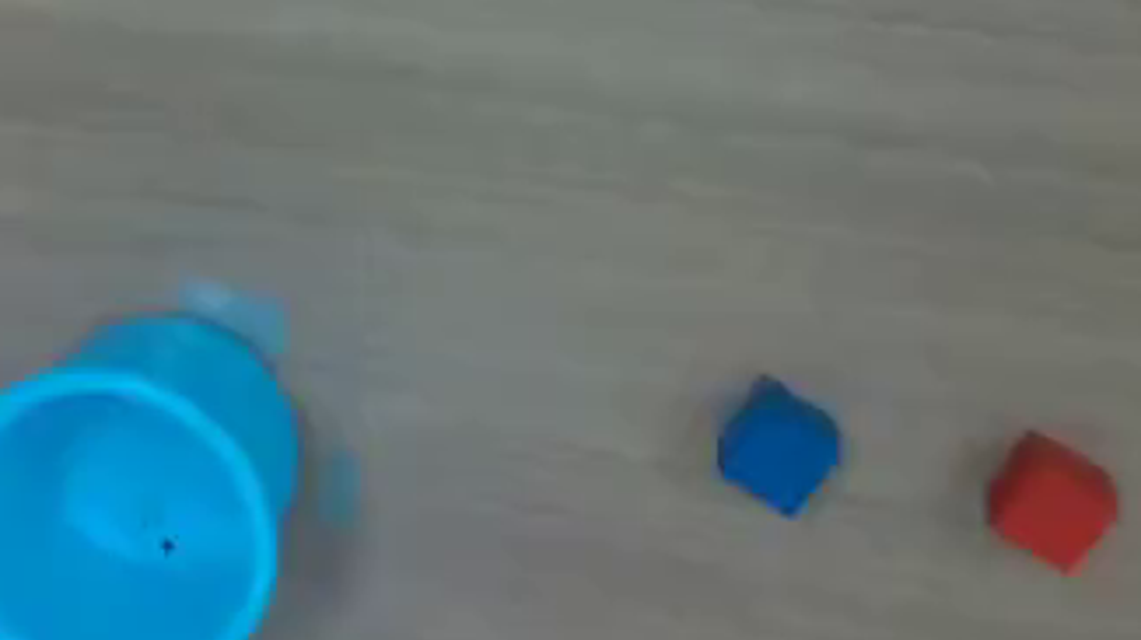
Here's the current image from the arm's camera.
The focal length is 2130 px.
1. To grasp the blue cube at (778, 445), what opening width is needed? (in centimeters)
around 3.2 centimeters
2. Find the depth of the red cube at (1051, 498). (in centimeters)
around 59.5 centimeters
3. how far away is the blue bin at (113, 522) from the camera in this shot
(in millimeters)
around 677 millimeters
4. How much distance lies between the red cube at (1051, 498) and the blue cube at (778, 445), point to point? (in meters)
around 0.074 meters
